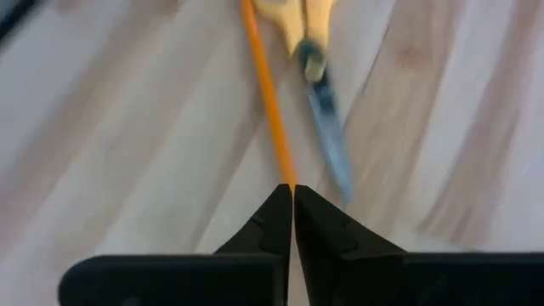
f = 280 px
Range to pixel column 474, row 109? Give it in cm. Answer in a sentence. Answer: Looking through the camera, pixel column 474, row 109 is about 14.9 cm away.
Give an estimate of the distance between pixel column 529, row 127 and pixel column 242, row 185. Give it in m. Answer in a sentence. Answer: The actual distance between pixel column 529, row 127 and pixel column 242, row 185 is close to 0.153 m.
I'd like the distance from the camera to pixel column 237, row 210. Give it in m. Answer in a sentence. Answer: Relative to the camera, pixel column 237, row 210 sits at a depth of 0.141 m.
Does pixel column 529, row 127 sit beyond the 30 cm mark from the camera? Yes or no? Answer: no
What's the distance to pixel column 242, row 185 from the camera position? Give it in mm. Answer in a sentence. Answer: Looking through the camera, pixel column 242, row 185 is about 144 mm away.
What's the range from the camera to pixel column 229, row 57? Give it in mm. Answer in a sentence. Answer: Relative to the camera, pixel column 229, row 57 sits at a depth of 169 mm.
